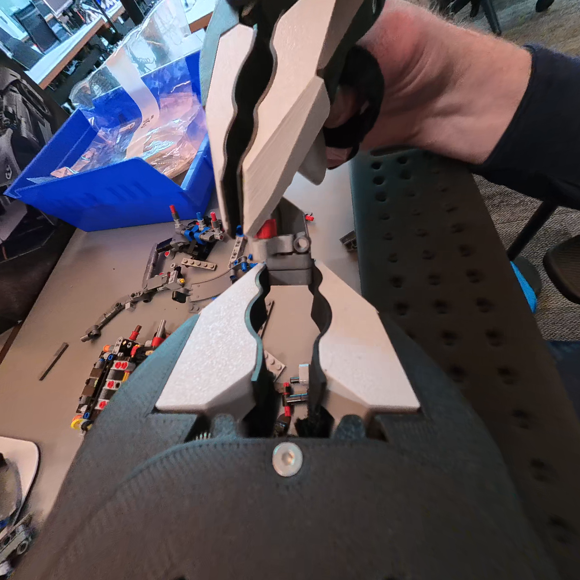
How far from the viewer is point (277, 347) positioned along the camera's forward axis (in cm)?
21.3

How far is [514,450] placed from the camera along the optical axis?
122 millimetres

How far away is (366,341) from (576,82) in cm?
23.5

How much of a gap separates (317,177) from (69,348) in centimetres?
36.6

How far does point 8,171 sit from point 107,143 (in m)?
0.146

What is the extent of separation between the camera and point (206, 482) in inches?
1.80

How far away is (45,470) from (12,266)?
1.012 feet

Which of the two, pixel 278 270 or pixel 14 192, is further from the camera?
pixel 14 192

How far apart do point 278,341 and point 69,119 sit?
0.527 m

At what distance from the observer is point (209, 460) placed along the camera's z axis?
0.161 feet

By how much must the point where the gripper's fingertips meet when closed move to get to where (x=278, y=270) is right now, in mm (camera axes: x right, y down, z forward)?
(-6, 6, -30)

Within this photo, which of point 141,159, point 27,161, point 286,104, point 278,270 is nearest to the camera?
point 286,104

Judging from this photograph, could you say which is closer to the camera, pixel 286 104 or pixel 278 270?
pixel 286 104

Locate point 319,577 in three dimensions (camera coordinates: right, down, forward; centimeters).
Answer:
(0.4, 4.3, 3.6)

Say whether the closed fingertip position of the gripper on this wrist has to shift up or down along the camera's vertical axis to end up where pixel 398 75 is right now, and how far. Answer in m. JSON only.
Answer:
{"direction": "up", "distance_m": 0.116}

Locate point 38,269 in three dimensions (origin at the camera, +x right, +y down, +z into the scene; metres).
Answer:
(-0.411, -0.033, 0.398)

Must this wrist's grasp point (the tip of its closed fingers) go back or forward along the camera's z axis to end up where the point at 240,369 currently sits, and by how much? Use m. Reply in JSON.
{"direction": "back", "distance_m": 0.080}

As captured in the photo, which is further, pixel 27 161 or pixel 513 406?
pixel 27 161

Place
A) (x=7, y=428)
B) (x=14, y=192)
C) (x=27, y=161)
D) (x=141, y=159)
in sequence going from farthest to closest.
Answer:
(x=27, y=161)
(x=14, y=192)
(x=7, y=428)
(x=141, y=159)

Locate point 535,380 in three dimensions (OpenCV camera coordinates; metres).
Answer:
(0.133, 0.049, 0.132)

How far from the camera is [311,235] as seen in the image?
254 mm

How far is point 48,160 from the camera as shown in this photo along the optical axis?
1.265 ft

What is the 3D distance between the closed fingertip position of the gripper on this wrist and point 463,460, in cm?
11.8

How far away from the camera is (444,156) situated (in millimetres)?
218

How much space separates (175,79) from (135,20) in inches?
42.09

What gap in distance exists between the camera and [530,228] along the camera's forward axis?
0.586m

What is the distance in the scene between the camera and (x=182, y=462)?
0.049m
